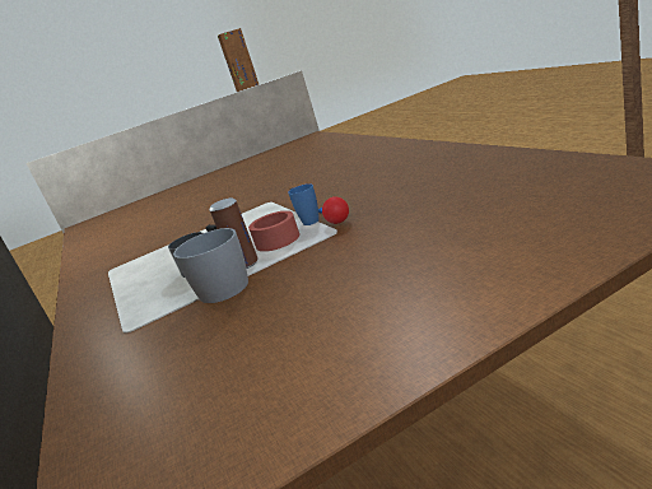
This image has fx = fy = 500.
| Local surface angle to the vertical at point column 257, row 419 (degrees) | 90 |
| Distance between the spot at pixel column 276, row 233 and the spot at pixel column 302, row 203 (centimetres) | 10.1 |
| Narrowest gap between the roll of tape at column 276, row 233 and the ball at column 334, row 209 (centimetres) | 5.9 |
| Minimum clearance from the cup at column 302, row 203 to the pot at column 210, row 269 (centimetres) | 19.8 |
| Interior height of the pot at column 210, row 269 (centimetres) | 9.4 |
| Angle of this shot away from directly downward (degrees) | 68 |
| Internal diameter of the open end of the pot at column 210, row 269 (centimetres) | 10.7 |
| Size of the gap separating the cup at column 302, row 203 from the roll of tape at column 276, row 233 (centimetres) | 1.8 |
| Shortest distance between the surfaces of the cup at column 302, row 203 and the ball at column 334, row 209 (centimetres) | 2.8 |
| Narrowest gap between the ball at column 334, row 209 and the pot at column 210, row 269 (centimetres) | 20.6 |
